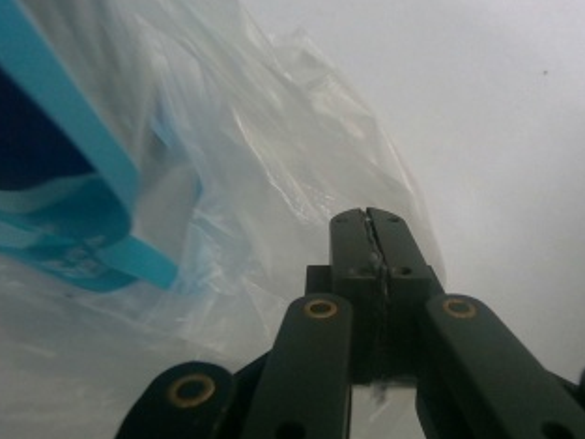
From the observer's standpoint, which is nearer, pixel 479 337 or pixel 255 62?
pixel 479 337

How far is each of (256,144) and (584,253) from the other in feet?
0.446

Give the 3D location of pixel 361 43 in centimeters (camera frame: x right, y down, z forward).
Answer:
(3.3, -8.3, 19.0)

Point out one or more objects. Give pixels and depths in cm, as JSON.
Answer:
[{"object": "pouch", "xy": [19, 137], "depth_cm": 5.8}]

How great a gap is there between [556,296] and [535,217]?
0.105 feet

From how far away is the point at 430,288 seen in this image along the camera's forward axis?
77 millimetres

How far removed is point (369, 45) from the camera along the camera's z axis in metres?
0.189

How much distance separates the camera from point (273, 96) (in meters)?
0.174

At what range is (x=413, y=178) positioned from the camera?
0.160m

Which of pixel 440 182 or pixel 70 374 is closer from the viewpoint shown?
pixel 70 374

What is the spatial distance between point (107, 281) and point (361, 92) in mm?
124

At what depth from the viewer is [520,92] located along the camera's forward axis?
181mm

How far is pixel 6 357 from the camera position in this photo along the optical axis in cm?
13.1

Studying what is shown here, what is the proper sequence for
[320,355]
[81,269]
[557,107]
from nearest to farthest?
[320,355]
[81,269]
[557,107]

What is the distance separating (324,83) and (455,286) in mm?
102

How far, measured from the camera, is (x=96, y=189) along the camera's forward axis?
7.4cm

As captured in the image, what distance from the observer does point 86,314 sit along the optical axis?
13.6 centimetres

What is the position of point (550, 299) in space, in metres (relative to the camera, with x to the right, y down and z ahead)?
(0.096, 0.030, 0.142)
